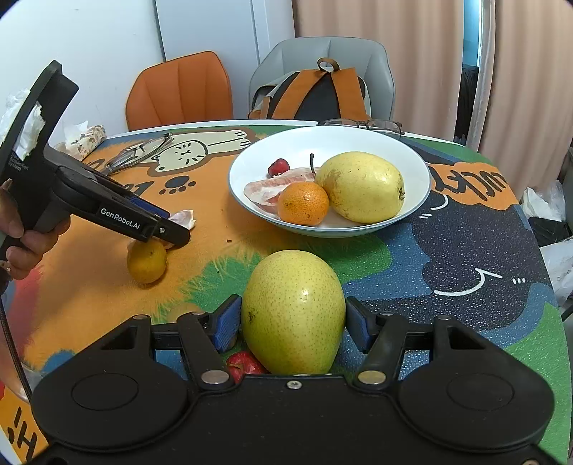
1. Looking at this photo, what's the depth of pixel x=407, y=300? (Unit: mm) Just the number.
184
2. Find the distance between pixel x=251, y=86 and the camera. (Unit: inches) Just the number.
30.4
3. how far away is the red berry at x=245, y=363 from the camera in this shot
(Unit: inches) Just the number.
5.3
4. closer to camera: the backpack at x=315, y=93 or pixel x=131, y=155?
pixel x=131, y=155
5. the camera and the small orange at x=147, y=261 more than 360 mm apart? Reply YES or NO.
NO
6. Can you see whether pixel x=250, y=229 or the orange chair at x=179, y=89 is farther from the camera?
orange chair at x=179, y=89
